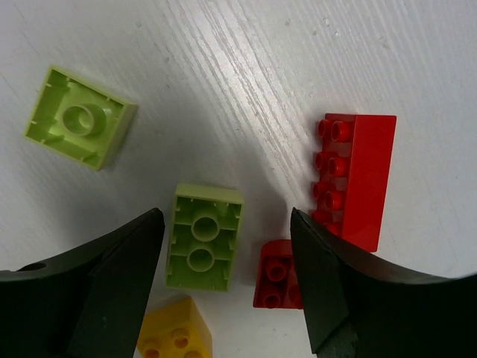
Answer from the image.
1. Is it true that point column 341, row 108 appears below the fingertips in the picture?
No.
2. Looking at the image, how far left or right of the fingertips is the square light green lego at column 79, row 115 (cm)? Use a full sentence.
Laterally, the square light green lego at column 79, row 115 lies away from the gripper tips by 5.9 centimeters to the left.
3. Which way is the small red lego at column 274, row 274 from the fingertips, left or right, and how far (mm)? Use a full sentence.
The horizontal offset in the image from the tool tip to the small red lego at column 274, row 274 is 25 millimeters to the right.
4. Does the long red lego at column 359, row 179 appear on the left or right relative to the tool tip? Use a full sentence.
To line up with the long red lego at column 359, row 179, the gripper must shift right.
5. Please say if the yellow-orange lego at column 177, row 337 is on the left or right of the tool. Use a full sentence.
With respect to the fingers, the yellow-orange lego at column 177, row 337 is located on the left.
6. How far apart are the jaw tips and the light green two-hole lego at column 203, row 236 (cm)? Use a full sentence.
The distance from the fingertips to the light green two-hole lego at column 203, row 236 is 1.9 centimeters.
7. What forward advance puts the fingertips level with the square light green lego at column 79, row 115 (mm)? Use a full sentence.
Along where the gripper points, the separation between its tips and the square light green lego at column 79, row 115 is 14 millimeters.
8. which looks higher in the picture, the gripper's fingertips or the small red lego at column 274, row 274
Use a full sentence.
The gripper's fingertips are higher in the picture.
